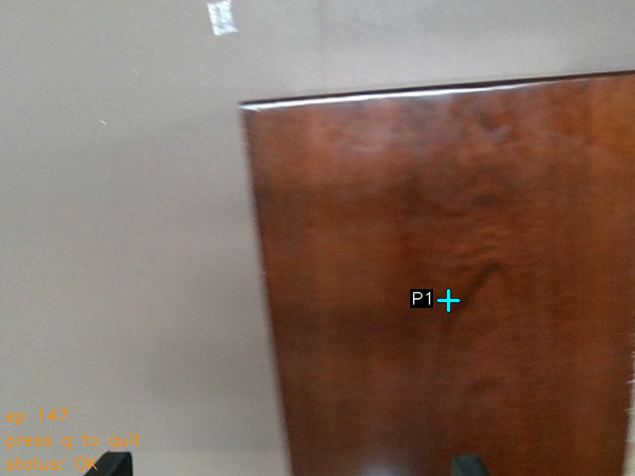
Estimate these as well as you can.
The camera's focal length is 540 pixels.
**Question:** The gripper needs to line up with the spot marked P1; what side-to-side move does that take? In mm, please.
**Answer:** 91 millimetres right.

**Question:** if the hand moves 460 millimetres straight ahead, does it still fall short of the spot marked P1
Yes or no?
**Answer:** No.

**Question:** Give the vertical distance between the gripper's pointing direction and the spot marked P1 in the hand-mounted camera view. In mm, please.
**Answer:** 19 millimetres up.

